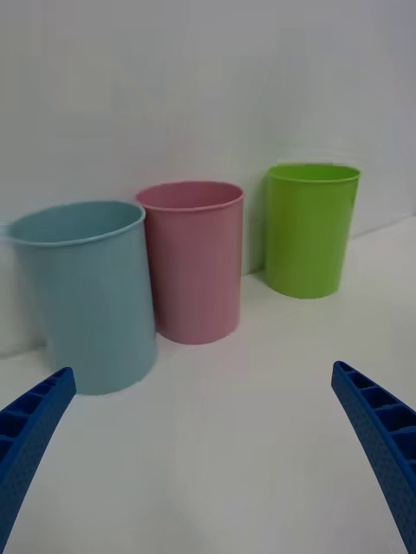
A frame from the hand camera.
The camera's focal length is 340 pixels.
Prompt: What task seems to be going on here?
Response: The gripper may be about to handle or sort things with the coloured bins.

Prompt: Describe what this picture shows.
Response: Blue, pink and green round bins stand on a white surface against a pale wall, with two blue gripper fingers at the lower edges.

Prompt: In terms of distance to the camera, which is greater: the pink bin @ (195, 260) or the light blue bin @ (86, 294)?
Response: pink bin

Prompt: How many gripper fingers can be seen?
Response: Two fingers

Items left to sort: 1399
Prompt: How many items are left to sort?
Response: 1399 items

